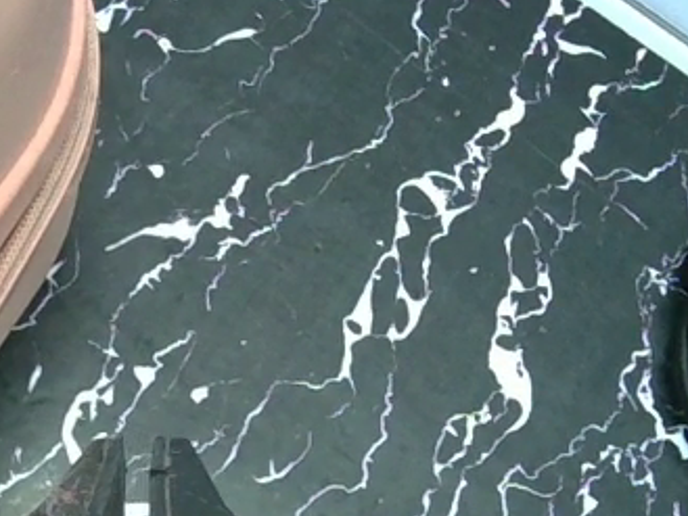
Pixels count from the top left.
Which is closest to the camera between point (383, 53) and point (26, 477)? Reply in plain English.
Point (26, 477).

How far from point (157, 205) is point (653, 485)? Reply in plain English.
Somewhere around 8.6 in.

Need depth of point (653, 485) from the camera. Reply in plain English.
14.3 in, roughly.

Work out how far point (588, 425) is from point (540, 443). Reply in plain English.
That's roughly 0.9 in.

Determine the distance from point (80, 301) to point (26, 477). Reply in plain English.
It's about 2.6 in.

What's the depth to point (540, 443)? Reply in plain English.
I'd say 14.0 in.

